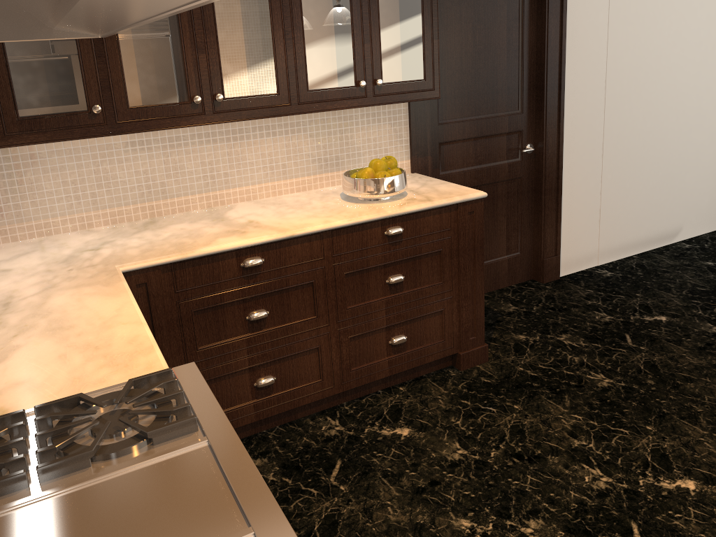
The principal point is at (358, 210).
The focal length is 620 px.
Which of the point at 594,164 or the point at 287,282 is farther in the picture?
the point at 594,164

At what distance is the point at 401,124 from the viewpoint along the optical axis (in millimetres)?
3397

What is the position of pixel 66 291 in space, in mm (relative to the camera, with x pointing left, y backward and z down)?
(946, -2004, 265)

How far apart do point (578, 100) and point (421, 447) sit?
2.51 metres

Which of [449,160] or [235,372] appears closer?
[235,372]

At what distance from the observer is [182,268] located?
7.74ft

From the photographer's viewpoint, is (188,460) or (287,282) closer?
(188,460)

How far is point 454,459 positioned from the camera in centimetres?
247

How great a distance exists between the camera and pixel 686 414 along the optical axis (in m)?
2.67

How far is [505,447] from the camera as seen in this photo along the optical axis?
2.53 m

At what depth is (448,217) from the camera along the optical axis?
2.92 m

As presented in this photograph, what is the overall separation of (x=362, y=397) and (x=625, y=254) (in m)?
2.57

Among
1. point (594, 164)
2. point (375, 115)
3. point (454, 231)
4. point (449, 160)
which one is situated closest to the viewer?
point (454, 231)

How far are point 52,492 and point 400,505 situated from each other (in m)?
1.49

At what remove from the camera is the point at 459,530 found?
83.3 inches

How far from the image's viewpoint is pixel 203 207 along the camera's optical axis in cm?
297

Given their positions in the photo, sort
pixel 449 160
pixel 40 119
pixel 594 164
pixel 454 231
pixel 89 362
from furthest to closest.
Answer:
1. pixel 594 164
2. pixel 449 160
3. pixel 454 231
4. pixel 40 119
5. pixel 89 362

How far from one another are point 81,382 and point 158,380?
195mm

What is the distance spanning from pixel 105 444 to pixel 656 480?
2.01m

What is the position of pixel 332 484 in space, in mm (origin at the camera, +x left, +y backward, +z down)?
(98, -2378, 1056)

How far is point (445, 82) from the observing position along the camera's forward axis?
3596mm

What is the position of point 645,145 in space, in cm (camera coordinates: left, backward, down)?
(-204, -439, -46)

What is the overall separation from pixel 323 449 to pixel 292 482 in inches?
8.6
